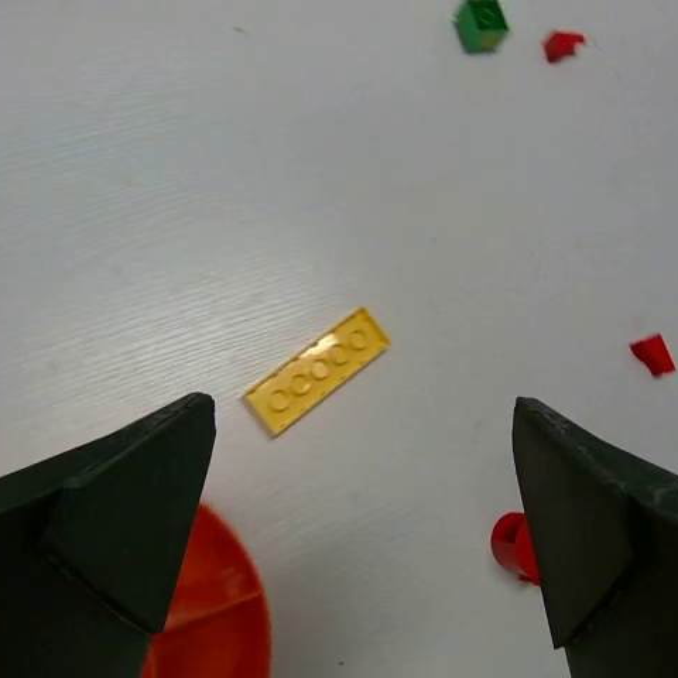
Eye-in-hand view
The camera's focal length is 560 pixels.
Would pulling the orange bowl at (216,636) to the left bring it closer to the centre of the photo?
Answer: No
If a printed copy of the photo were rotated by 180 degrees twice, where would the orange bowl at (216,636) be, left or right?
Answer: Left
